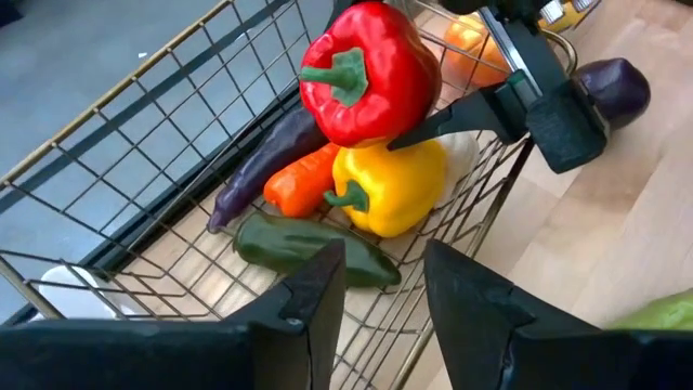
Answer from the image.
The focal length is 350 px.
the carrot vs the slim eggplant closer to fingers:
the carrot
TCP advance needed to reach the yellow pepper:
12.7 centimetres
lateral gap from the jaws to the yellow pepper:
right: 1.7 centimetres
